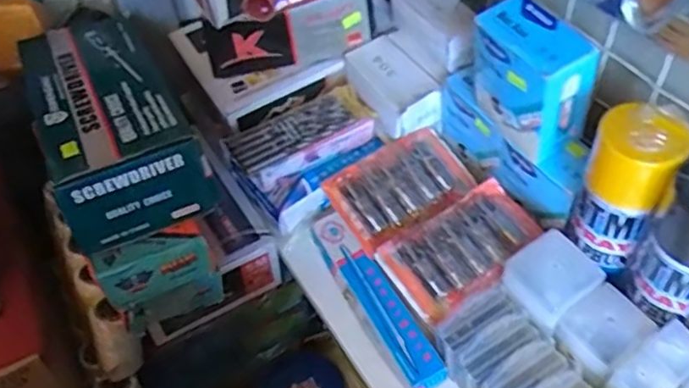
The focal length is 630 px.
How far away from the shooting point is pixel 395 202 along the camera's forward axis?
2.061ft

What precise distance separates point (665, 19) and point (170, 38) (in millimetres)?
586

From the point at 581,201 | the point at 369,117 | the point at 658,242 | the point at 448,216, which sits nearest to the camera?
the point at 658,242

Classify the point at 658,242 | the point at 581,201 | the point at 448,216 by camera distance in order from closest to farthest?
1. the point at 658,242
2. the point at 581,201
3. the point at 448,216

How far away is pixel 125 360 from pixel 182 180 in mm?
206

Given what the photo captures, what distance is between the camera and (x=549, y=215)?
23.06 inches

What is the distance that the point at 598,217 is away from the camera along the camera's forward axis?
0.502 metres

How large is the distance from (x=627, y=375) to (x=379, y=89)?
38.0 cm

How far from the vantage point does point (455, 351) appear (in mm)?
526

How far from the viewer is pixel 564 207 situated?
0.565 m

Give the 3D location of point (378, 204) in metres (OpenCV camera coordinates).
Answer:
(0.035, 0.011, 0.628)

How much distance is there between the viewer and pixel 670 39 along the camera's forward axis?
39.5 cm

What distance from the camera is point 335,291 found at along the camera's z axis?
26.45 inches

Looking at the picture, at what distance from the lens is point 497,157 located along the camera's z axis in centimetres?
63.0

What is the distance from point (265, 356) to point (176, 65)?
387 millimetres

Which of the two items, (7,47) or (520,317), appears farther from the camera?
(7,47)

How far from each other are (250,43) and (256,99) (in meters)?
0.066

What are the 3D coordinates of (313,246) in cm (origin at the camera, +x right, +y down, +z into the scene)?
(-3.3, 5.7, 68.1)

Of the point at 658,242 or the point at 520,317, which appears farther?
the point at 520,317

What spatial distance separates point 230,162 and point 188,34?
194 millimetres

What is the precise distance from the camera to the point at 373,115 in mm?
689

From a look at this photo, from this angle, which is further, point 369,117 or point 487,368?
point 369,117

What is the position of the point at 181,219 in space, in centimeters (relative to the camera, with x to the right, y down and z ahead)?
(-14.5, 2.3, 55.9)
